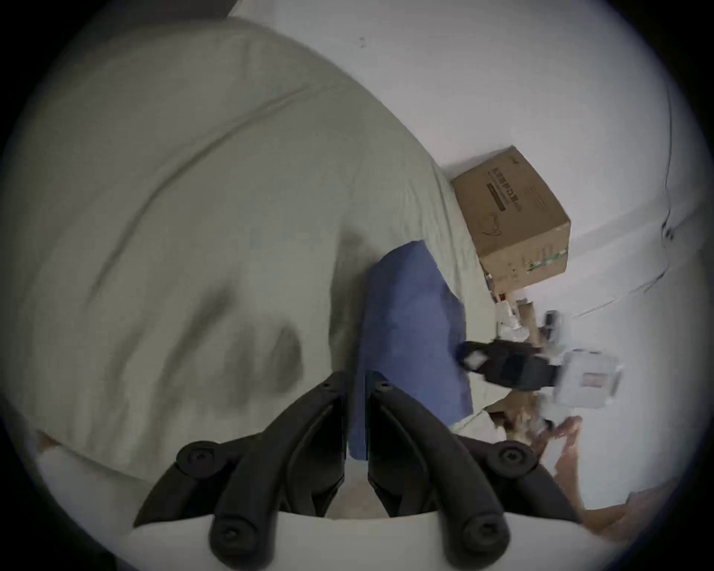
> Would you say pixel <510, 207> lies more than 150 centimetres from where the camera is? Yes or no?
No.
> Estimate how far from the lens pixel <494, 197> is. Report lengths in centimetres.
88.8
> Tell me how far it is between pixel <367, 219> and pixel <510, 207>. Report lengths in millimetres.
980
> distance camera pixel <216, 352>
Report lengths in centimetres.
9.4
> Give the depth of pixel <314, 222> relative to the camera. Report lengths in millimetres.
174
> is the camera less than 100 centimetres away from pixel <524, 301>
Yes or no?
No.
